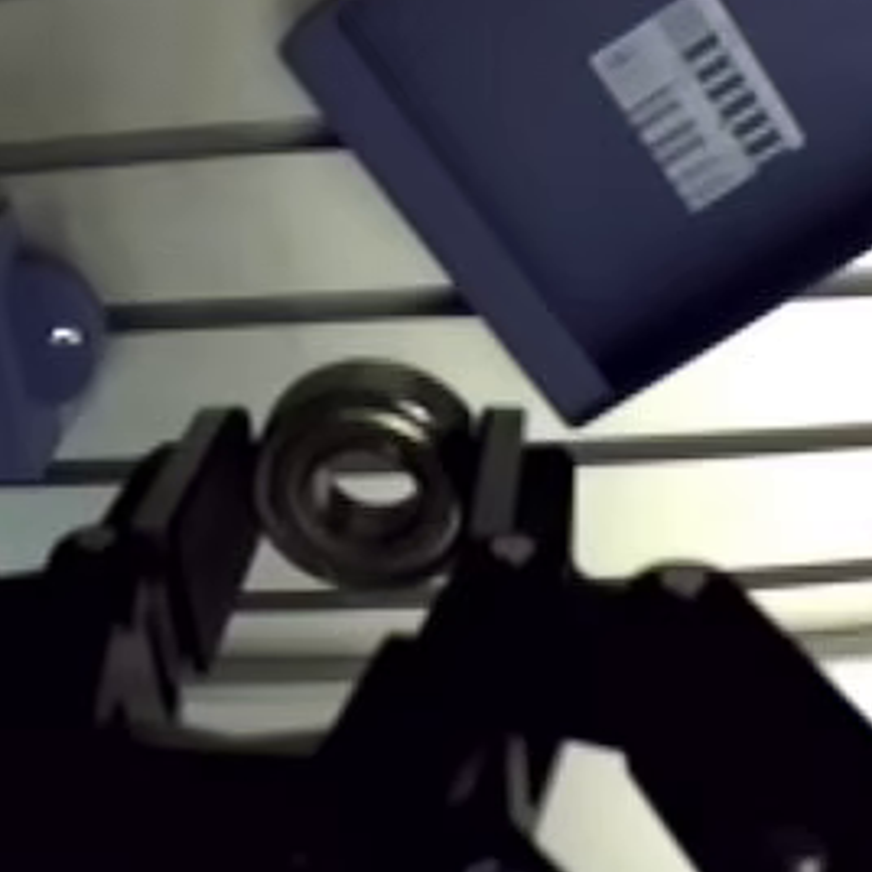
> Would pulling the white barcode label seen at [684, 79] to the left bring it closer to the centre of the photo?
yes
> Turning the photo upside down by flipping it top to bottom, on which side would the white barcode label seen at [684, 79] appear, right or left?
right
